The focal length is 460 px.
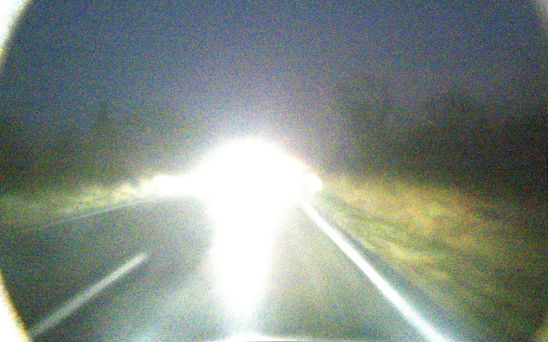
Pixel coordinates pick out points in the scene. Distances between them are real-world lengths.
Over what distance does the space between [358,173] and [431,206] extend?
43.2 ft

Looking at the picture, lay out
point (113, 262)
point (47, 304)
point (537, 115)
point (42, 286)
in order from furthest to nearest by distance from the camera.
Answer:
point (537, 115) > point (113, 262) > point (42, 286) > point (47, 304)

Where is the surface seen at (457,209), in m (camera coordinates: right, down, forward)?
(5.07, 1.12, 13.02)

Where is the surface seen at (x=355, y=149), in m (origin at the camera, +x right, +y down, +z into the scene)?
(4.66, -1.10, 27.80)

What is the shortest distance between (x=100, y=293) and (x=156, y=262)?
1.75m

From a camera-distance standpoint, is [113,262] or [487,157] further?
[487,157]

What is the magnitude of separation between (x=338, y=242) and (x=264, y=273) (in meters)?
3.55

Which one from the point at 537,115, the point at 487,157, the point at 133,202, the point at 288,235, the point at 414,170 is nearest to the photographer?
the point at 537,115

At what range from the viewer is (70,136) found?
78.8ft

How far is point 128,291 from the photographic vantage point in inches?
230

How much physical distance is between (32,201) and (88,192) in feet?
16.7

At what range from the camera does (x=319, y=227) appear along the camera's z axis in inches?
483

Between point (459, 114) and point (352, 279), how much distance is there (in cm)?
869

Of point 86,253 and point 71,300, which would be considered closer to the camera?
point 71,300

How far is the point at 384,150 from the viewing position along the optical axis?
66.0 feet

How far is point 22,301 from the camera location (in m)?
5.30

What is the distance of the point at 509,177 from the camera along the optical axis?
10556 mm

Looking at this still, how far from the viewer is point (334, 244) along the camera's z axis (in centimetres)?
937

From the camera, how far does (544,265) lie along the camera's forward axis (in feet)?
24.8

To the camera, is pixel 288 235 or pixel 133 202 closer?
pixel 288 235

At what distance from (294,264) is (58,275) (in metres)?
3.49

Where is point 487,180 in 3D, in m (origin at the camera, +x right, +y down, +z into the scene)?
(5.09, 0.28, 11.25)

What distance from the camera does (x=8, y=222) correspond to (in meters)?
12.7
